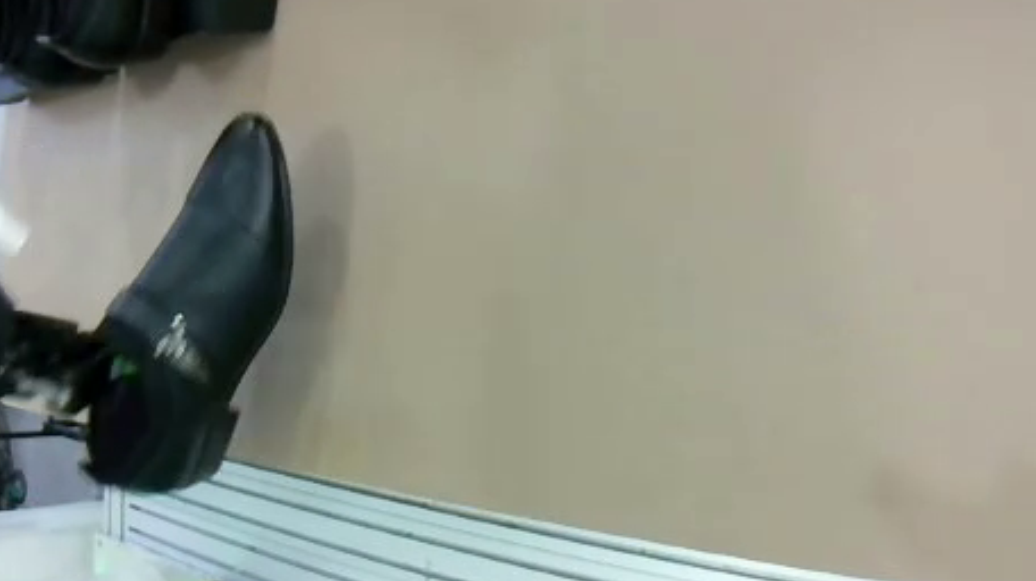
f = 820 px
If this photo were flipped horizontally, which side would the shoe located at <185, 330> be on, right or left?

right

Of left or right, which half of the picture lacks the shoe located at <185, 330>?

right

